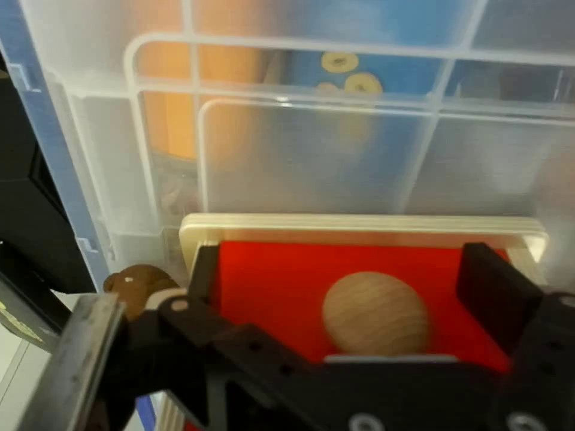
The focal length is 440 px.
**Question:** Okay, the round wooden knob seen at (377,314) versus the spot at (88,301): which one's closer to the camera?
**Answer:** spot at (88,301)

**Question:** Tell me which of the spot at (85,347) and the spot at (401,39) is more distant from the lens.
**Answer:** spot at (401,39)

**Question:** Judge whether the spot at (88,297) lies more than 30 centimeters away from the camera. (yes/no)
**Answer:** No.

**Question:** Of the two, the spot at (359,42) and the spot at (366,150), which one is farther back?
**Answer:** spot at (366,150)

